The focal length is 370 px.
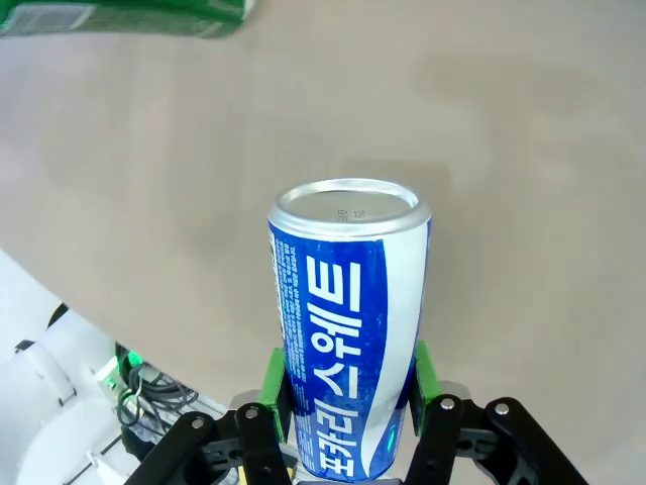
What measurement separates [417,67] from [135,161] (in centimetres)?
18.5

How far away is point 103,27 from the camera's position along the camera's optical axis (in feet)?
0.327

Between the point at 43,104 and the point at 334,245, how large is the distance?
1.032ft

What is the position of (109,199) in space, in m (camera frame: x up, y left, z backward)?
(0.039, 0.162, -0.242)

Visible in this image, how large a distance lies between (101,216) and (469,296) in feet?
0.882

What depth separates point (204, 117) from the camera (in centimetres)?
18.9

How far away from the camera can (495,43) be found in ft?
0.417

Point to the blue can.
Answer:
(348, 334)

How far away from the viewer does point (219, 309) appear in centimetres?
24.0

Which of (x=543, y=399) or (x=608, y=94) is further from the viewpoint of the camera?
(x=543, y=399)

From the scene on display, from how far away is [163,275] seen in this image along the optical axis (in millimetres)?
250

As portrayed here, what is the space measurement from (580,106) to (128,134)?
0.261m

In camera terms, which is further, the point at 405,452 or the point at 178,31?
the point at 405,452

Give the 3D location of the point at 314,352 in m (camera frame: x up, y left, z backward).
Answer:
(-0.031, 0.002, -0.107)

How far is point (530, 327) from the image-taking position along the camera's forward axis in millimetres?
169

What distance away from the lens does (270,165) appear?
0.612 feet

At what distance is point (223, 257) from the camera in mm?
221

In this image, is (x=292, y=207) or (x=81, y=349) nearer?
(x=292, y=207)
